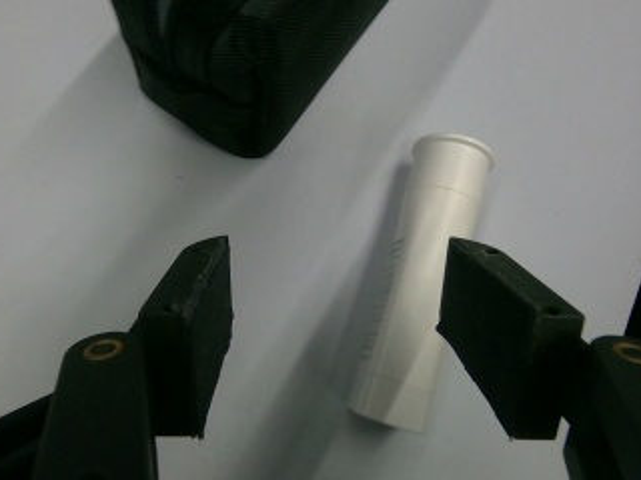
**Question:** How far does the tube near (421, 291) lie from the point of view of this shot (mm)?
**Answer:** 130 mm

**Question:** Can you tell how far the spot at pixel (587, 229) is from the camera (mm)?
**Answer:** 166 mm

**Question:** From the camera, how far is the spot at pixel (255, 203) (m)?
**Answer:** 0.152 m

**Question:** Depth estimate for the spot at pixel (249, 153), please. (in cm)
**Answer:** 15.0 cm

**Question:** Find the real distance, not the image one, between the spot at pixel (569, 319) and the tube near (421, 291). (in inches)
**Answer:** 2.5 in

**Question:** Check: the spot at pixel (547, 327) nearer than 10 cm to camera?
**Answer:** yes

